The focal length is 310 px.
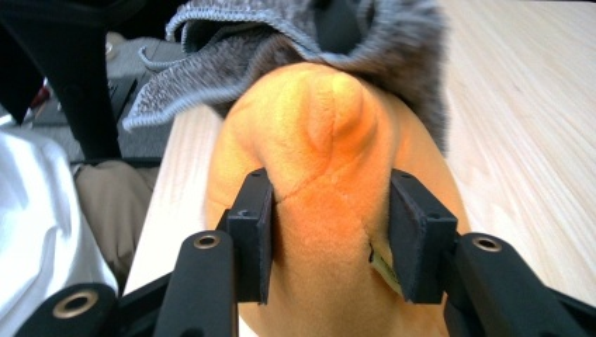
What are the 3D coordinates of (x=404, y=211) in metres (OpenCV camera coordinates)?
(0.027, 0.011, 0.078)

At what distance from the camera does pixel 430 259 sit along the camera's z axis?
70mm

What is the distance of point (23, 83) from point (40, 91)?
0.228 m

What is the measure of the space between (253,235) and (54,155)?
1.121 ft

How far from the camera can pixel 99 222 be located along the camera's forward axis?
28.1 cm

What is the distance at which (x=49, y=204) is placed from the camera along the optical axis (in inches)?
10.23

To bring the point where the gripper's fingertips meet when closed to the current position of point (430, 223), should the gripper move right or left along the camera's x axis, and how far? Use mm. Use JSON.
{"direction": "right", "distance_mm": 21}

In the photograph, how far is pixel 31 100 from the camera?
1.059 meters

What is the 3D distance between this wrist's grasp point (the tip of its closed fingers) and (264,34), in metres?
0.072

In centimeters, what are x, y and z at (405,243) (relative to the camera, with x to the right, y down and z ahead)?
(2.7, 1.9, 7.7)

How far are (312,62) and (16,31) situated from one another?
15.09 inches

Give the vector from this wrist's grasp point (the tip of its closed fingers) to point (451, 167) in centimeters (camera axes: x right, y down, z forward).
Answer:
(11.6, -0.7, 13.4)

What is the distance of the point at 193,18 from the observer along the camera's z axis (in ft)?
0.433

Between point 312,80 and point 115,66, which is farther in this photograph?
point 115,66

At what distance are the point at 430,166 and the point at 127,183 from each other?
0.296m

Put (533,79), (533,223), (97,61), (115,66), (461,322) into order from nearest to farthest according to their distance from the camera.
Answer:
(461,322), (533,223), (533,79), (97,61), (115,66)

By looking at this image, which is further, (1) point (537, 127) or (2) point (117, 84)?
(2) point (117, 84)

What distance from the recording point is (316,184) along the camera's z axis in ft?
0.272

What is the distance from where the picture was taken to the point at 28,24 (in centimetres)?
31.3

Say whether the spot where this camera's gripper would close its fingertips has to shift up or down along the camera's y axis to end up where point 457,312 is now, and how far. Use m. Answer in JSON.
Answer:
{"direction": "down", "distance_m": 0.023}

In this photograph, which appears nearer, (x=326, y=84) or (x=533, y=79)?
(x=326, y=84)

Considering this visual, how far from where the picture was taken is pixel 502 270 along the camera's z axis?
56 mm

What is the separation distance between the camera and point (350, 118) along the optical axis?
81mm

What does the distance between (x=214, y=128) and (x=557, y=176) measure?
0.285 meters

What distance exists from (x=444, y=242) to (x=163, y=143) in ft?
3.969

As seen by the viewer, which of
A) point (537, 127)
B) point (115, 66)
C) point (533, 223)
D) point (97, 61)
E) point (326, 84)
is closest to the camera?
point (326, 84)

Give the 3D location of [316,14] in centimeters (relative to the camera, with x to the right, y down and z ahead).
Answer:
(0.7, -6.0, 11.8)
